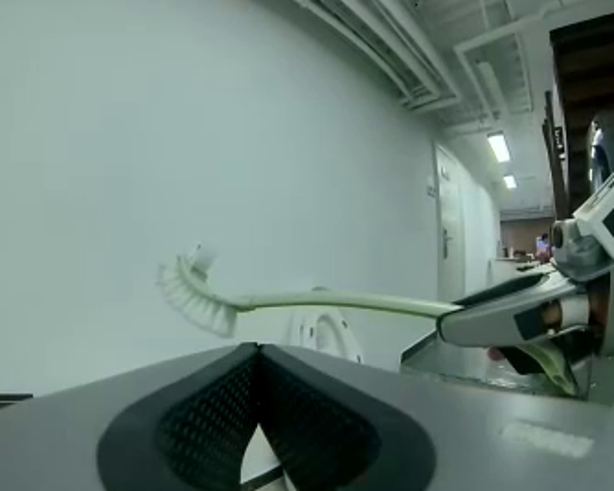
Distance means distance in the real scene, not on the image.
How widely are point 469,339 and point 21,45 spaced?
1183 mm

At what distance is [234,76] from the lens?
1019 mm

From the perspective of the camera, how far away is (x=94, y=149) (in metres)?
0.649

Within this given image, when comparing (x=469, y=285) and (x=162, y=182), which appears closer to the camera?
(x=162, y=182)

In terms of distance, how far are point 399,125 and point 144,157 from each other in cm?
213.6

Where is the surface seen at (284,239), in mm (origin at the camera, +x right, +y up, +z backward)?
(-100, 24, -1227)

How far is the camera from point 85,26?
1.856 ft

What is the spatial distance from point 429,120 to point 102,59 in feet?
10.515

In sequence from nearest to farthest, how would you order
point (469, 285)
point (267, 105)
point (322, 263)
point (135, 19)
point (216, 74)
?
1. point (135, 19)
2. point (216, 74)
3. point (267, 105)
4. point (322, 263)
5. point (469, 285)

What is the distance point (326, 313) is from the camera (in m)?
1.279

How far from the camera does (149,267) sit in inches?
31.33

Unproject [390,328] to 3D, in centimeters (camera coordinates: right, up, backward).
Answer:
(60.3, -59.1, -198.1)

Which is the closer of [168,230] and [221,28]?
[168,230]

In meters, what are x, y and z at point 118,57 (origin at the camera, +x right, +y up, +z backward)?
(-0.612, 0.630, -0.668)

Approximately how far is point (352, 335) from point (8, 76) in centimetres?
167.1

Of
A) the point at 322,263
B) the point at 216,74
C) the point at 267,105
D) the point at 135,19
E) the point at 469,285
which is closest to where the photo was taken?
the point at 135,19

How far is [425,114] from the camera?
2.850m

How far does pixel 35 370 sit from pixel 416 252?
8.395ft

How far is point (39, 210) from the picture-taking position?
54.5 cm

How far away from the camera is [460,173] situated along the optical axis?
12.413ft

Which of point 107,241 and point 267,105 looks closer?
point 107,241

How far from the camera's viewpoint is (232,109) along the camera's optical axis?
3.337 ft

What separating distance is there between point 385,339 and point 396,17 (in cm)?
205.7
